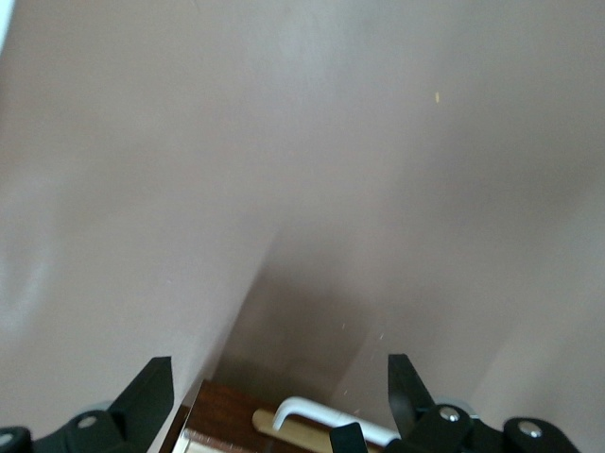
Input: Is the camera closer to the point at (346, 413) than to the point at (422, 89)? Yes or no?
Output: no
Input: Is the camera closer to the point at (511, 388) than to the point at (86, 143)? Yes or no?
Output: no
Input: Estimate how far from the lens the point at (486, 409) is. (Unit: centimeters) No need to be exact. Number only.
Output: 53
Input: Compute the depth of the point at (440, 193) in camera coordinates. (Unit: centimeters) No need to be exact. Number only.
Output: 46
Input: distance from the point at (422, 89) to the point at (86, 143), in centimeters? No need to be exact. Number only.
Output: 41
